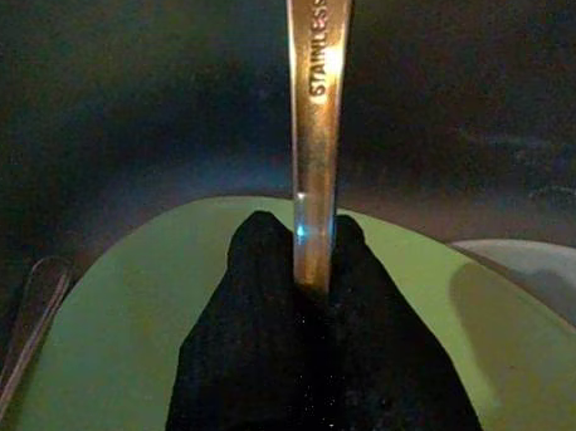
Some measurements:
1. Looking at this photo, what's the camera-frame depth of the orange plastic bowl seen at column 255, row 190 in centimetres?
not in view
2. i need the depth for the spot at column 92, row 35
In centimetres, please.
about 19.2 centimetres
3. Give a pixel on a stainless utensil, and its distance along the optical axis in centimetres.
column 316, row 54, 7.5 centimetres
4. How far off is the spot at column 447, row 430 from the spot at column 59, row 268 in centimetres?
about 19.3 centimetres
